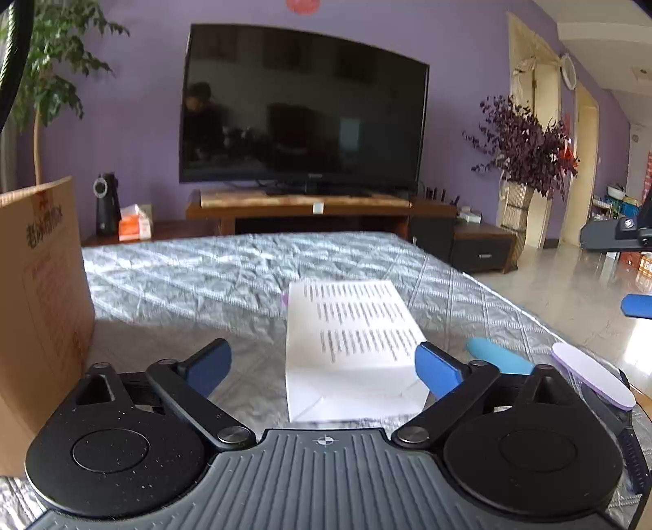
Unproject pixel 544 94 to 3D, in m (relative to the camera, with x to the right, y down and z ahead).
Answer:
(2.096, -1.737, 1.956)

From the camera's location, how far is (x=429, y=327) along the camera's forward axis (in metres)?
0.31

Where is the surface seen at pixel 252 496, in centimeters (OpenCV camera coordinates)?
(-1.3, 3.9, 4.3)

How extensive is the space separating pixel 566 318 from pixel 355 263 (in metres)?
1.34

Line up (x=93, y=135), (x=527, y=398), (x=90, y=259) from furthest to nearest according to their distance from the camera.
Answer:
(x=93, y=135) > (x=90, y=259) > (x=527, y=398)

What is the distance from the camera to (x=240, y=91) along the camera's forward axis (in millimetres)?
913

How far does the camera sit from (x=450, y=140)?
158.0 cm

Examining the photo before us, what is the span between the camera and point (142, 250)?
46.2cm

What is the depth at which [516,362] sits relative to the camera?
245mm

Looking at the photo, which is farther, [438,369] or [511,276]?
[511,276]

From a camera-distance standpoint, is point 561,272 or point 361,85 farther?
point 561,272

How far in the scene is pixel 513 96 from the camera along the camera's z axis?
1.41 meters

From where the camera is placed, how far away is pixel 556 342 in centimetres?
28.1

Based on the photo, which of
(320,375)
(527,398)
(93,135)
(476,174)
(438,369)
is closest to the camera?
(527,398)

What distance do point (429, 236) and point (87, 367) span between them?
129.3 cm

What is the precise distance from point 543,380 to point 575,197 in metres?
3.97

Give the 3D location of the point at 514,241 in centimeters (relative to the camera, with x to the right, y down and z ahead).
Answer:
(113.3, -20.8, 156.4)

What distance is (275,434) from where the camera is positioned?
0.06 m

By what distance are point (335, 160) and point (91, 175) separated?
3.579ft

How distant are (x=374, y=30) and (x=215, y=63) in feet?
3.00

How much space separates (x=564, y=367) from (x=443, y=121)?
66.25 inches

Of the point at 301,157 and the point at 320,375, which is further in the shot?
the point at 301,157

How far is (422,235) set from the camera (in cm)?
125.9
